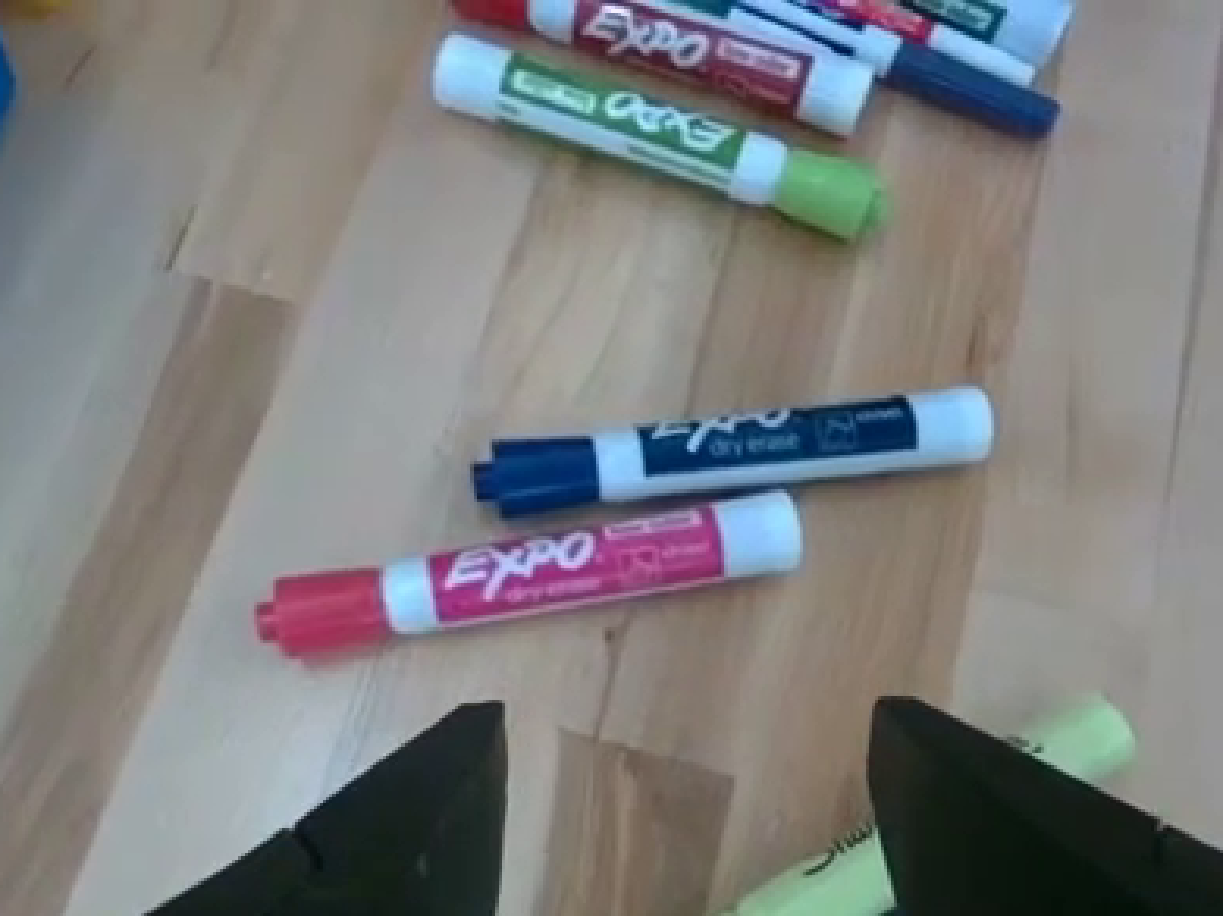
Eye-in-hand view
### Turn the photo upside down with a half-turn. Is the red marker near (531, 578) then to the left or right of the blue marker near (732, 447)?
Right

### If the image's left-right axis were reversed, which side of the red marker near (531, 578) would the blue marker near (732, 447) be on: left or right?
Left

